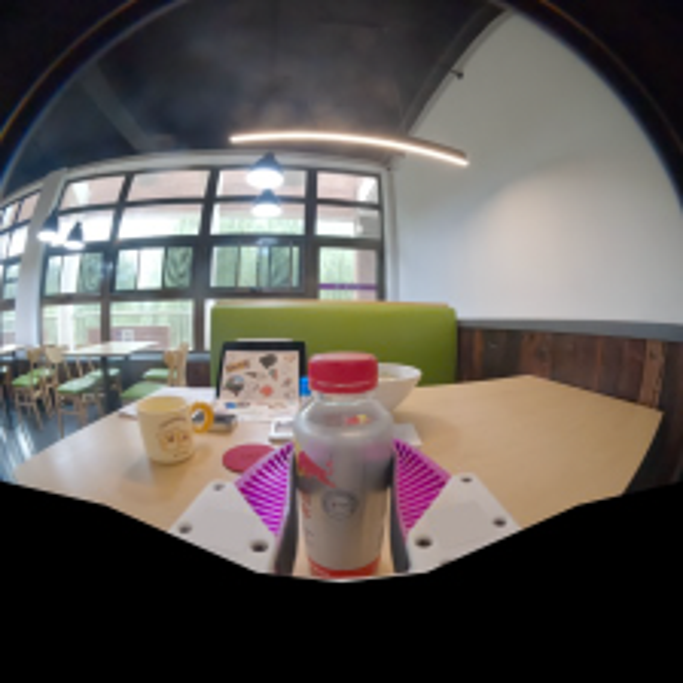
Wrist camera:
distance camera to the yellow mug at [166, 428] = 28.3 cm.
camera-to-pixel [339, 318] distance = 127.9 cm.
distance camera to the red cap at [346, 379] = 10.7 cm.
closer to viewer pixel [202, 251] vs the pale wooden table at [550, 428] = The pale wooden table at [550, 428].
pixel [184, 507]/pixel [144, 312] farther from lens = Pixel [144, 312].
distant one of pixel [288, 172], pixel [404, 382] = Pixel [288, 172].
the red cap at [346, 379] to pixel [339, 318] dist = 117.8 cm.
